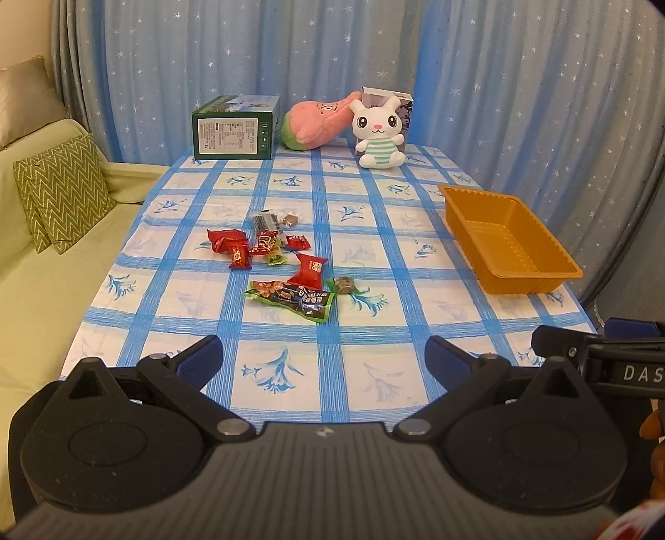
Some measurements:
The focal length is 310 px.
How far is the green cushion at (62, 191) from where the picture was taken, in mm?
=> Roughly 851 millimetres from the viewpoint.
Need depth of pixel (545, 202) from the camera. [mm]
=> I'd estimate 1017 millimetres.
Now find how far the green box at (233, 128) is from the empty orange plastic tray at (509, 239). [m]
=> Looks like 0.687 metres.
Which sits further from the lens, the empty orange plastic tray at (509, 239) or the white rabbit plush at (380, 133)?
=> It's the white rabbit plush.
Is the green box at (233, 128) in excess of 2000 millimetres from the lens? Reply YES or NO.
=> NO.
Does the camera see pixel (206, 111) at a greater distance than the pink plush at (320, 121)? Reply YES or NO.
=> NO.
